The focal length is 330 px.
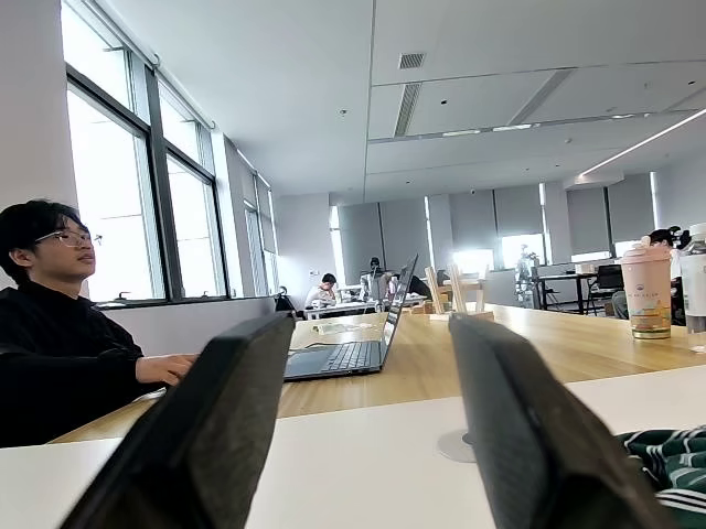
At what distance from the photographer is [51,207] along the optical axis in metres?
0.87

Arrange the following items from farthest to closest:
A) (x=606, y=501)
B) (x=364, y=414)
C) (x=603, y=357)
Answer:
(x=603, y=357) > (x=364, y=414) > (x=606, y=501)

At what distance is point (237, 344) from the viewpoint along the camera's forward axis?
68 millimetres

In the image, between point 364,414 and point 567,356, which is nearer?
point 364,414

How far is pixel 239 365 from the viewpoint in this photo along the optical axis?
6.6cm

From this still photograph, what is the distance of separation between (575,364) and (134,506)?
0.60m

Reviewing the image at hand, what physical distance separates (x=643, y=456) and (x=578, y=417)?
0.26 m

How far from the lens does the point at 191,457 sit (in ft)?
0.17

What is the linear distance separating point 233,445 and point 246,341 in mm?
20

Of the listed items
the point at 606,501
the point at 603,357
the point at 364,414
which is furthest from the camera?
the point at 603,357

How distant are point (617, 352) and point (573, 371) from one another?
0.463ft

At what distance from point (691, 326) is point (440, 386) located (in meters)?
0.40

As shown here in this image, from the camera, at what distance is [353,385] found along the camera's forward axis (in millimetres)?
578

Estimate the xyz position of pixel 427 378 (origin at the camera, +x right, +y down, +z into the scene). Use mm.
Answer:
(114, 155, 575)

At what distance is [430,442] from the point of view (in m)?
0.30

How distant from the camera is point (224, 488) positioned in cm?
6.1

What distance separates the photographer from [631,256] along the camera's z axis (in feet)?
1.98

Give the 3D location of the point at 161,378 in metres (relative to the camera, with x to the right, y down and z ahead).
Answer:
(-0.413, 0.186, 0.693)

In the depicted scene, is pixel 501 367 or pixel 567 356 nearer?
pixel 501 367

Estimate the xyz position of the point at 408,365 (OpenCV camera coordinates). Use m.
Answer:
(0.096, 0.156, 0.676)

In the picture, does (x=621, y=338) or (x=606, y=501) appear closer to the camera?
(x=606, y=501)

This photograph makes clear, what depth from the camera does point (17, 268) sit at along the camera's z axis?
83.8 cm
